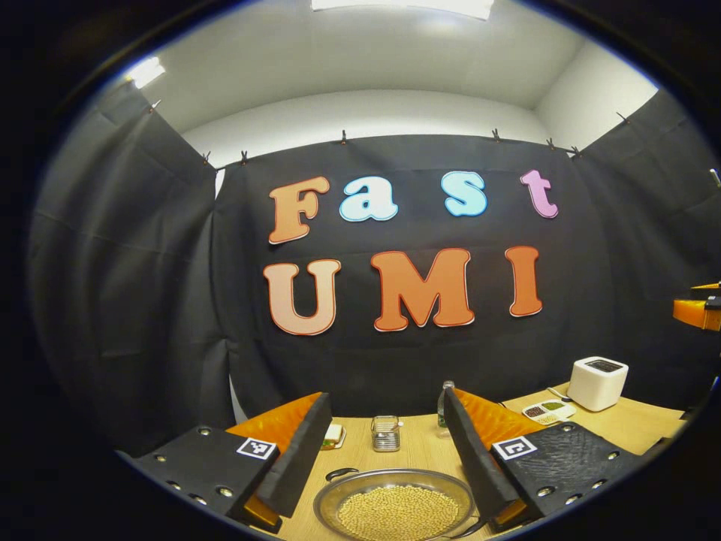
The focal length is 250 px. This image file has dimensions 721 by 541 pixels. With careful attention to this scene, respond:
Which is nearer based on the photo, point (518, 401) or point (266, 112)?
point (518, 401)

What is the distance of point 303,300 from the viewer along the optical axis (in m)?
0.859

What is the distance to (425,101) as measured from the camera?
109.9 centimetres

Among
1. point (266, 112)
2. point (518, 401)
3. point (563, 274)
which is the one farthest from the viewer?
point (266, 112)

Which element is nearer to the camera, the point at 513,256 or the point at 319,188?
the point at 513,256

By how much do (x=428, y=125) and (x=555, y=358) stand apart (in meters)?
1.439

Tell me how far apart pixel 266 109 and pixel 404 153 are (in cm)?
109.4

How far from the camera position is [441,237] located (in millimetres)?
830

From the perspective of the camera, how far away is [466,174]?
0.857 m

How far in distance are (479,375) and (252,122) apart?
6.514ft

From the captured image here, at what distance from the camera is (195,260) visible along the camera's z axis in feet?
2.716

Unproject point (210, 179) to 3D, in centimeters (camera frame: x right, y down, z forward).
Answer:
(-77.4, -52.3, 96.7)

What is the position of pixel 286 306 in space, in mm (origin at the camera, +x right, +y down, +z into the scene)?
(-279, 153, 862)

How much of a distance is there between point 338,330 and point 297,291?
0.222 metres

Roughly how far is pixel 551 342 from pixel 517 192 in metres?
0.724

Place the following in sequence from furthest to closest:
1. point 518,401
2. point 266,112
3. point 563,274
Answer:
point 266,112, point 563,274, point 518,401

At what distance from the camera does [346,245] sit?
87.2 cm

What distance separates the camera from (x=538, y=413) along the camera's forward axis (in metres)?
0.431

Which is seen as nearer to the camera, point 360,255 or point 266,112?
point 360,255

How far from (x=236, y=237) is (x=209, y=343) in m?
0.516

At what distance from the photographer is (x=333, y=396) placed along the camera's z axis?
811 mm

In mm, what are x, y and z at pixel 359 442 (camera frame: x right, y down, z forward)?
(-18, 560, 522)

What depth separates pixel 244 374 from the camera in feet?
2.707
